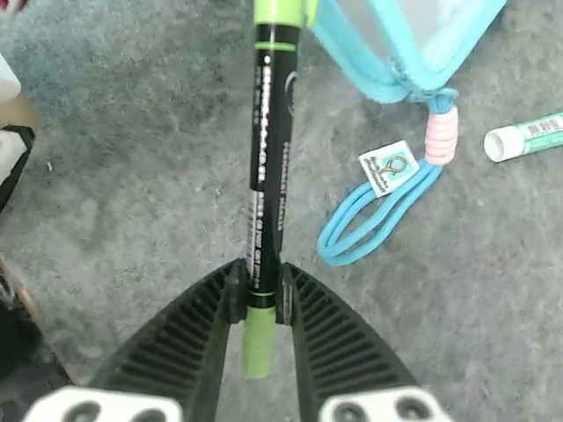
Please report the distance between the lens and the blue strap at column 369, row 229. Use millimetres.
243 mm.
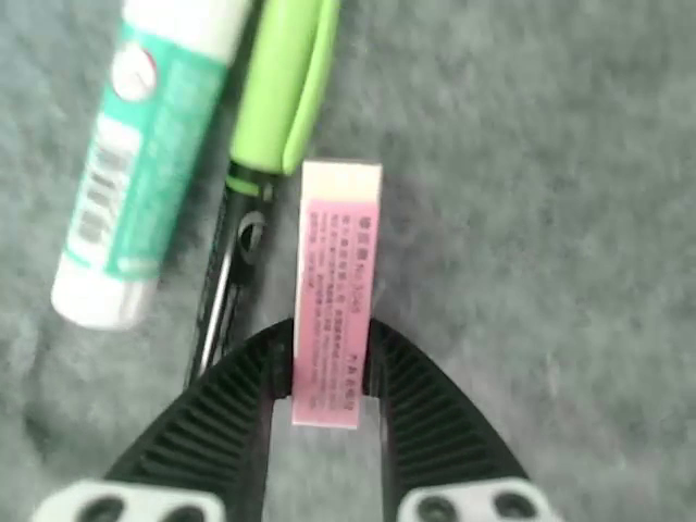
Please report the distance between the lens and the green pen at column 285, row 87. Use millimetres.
96 mm.
